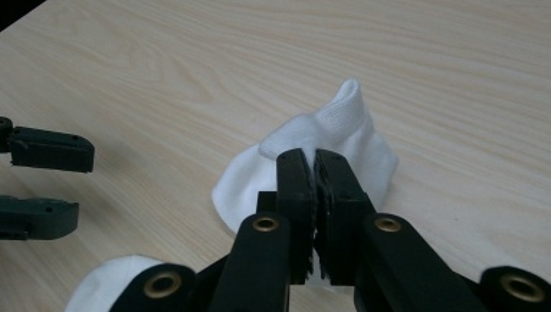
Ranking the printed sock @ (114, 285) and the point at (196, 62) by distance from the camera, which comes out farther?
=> the point at (196, 62)
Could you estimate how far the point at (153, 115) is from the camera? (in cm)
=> approx. 24.9 centimeters
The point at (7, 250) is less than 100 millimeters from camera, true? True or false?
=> false
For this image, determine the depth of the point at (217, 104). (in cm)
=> approx. 24.3 centimeters
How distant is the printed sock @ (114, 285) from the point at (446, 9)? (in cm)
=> approx. 31.3 centimeters
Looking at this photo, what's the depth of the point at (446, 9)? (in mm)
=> approx. 253 millimeters
